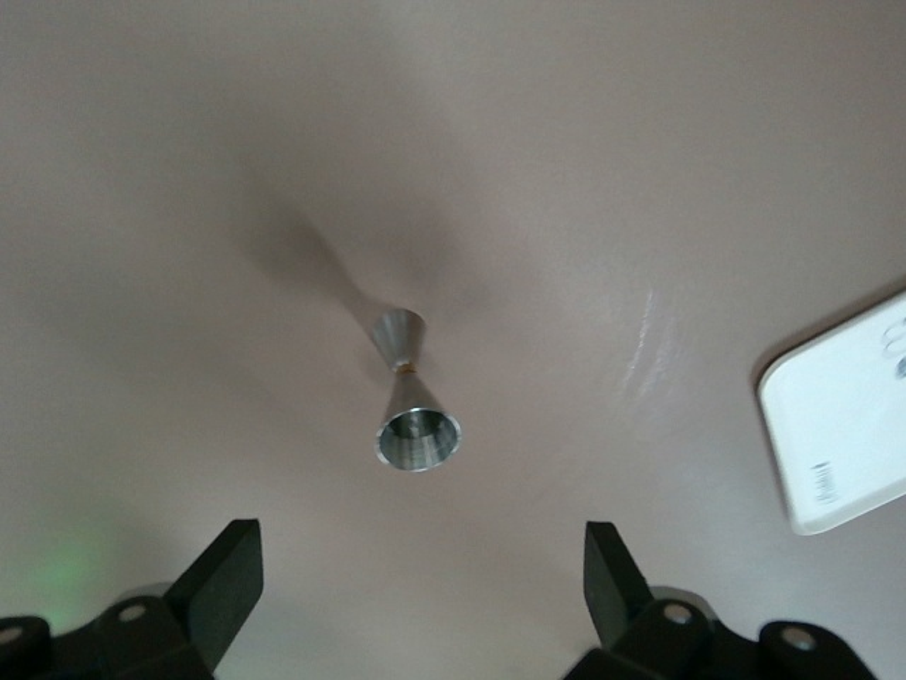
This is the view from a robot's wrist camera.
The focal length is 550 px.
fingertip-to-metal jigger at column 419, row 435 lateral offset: 1.2 cm left
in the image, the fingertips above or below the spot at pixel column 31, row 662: above
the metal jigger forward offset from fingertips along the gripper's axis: 16.0 cm
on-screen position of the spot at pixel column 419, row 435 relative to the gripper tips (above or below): above
